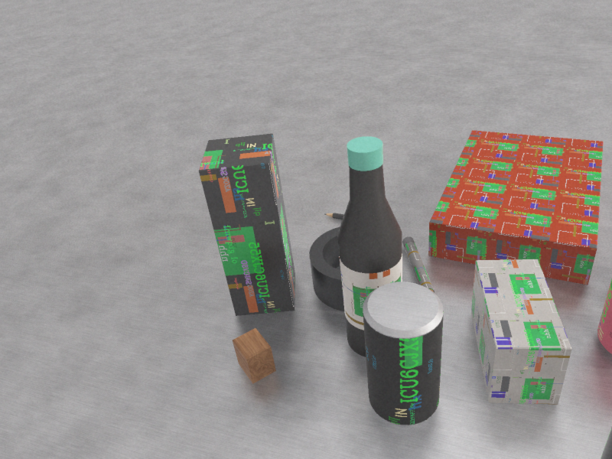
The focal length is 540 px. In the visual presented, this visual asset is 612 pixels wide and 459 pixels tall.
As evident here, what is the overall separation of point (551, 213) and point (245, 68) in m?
0.948

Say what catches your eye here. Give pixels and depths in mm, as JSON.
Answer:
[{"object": "block", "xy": [254, 355], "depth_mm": 531}, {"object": "can", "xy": [403, 351], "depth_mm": 431}, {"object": "bottle", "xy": [366, 236], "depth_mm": 477}, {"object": "box", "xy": [250, 222], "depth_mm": 558}]

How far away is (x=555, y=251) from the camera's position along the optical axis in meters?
0.605

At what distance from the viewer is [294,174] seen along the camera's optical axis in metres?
0.899

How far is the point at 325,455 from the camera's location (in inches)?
18.76

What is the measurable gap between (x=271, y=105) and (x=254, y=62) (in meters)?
0.318

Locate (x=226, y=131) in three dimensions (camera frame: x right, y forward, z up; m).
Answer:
(-0.159, 1.072, 0.196)

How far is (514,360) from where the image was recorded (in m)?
0.465

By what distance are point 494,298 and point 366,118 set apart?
24.20 inches

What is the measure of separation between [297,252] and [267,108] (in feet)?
1.696

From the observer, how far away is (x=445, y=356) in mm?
551

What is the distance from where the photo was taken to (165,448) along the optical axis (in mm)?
500

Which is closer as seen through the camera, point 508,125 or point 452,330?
point 452,330

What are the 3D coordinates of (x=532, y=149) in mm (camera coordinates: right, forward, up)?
(324, 770, 114)

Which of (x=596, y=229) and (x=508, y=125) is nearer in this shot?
(x=596, y=229)

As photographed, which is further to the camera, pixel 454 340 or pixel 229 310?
pixel 229 310

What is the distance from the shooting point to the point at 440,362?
46.7 cm

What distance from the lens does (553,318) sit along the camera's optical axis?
1.568ft
